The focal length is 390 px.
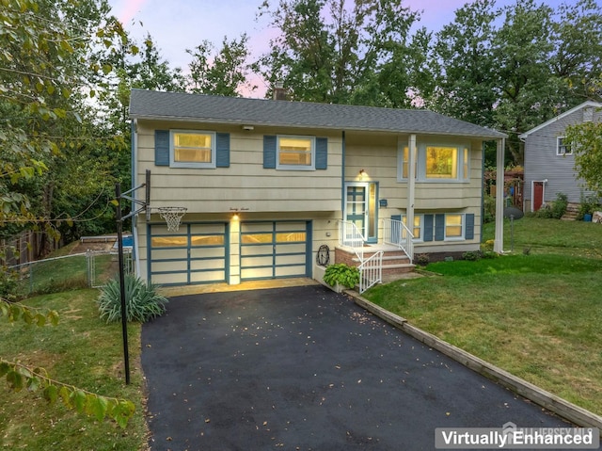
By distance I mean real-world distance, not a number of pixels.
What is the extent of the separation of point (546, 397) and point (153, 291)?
8.48 meters

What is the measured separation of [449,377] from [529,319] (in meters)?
2.96

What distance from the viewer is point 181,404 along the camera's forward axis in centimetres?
555

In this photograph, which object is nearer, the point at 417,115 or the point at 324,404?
the point at 324,404

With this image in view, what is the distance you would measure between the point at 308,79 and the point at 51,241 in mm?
18946

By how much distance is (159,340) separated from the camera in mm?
8094

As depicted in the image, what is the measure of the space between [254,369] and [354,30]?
2660cm

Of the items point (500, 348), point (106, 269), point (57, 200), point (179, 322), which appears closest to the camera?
point (500, 348)

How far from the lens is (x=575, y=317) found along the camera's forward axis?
8.16 m

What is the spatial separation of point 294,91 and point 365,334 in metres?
22.7

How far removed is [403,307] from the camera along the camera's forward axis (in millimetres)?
9547

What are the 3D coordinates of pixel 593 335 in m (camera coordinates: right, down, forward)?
(5.43, 2.05, 7.32)

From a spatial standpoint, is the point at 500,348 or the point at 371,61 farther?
the point at 371,61

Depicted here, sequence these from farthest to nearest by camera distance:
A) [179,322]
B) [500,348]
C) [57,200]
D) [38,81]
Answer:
[57,200]
[179,322]
[500,348]
[38,81]

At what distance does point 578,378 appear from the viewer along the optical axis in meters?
6.02

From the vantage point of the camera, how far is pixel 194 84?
28.1 meters

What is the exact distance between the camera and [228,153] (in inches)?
461

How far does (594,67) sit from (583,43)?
6.59 ft

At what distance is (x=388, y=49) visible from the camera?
27.3 meters

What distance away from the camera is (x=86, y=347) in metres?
7.36

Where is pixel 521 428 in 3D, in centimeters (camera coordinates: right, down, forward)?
(282, 260, 503)

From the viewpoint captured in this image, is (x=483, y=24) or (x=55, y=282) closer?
(x=55, y=282)

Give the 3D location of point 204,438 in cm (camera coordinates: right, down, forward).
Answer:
(-117, 257, 477)
